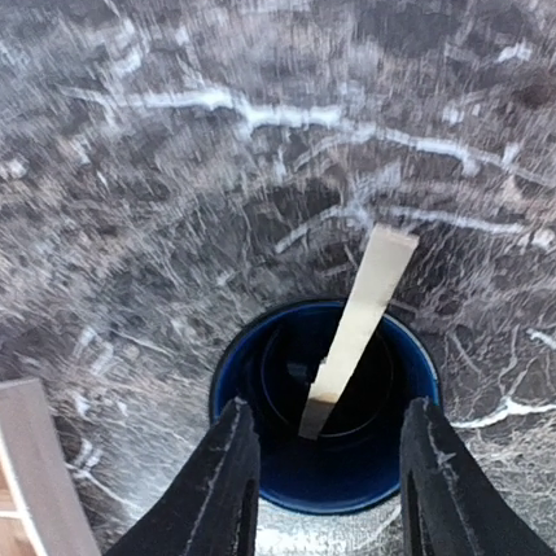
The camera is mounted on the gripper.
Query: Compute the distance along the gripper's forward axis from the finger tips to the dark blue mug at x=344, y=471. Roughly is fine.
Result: approximately 2 inches
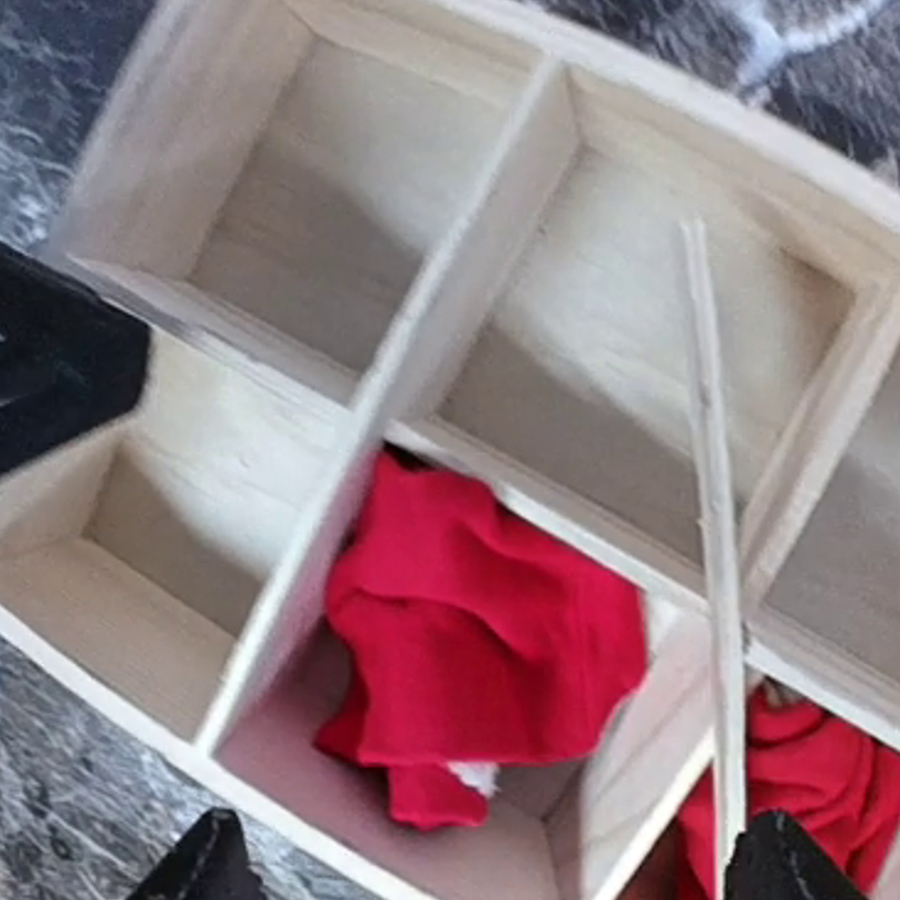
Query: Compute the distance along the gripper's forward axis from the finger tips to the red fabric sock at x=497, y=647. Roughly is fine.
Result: approximately 3 inches
